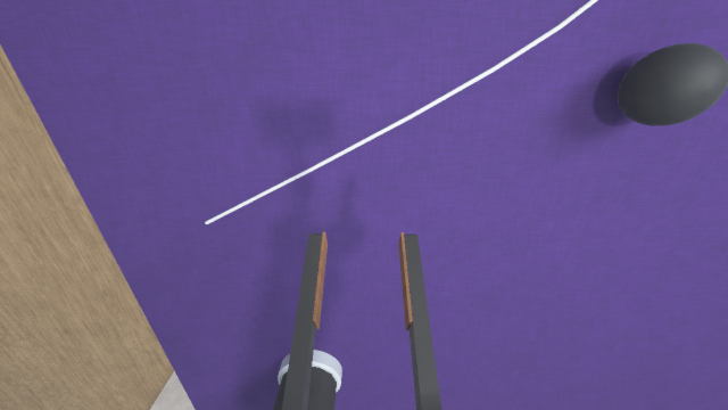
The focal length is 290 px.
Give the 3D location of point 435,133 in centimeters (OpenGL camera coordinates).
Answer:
(6.5, 6.5, -26.0)

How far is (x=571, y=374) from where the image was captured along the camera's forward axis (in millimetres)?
415

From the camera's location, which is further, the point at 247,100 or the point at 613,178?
the point at 613,178

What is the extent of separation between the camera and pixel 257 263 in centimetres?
33.3

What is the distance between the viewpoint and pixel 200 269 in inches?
13.31

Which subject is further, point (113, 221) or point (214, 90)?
point (113, 221)

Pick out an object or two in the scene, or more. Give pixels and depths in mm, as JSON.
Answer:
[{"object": "ball", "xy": [673, 84], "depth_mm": 192}]

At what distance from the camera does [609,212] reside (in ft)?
0.96

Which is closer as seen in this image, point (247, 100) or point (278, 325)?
point (247, 100)

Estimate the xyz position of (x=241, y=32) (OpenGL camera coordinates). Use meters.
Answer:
(-0.097, 0.137, -0.227)

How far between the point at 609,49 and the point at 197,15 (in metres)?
0.33

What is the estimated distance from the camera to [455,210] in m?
0.30

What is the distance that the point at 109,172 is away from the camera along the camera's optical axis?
11.17 inches

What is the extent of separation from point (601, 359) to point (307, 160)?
48.1cm

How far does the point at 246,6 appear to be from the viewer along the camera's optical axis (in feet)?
0.72

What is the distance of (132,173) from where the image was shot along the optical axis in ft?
0.93

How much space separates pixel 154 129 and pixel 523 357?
1.713 feet

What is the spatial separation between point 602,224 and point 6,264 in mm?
2064
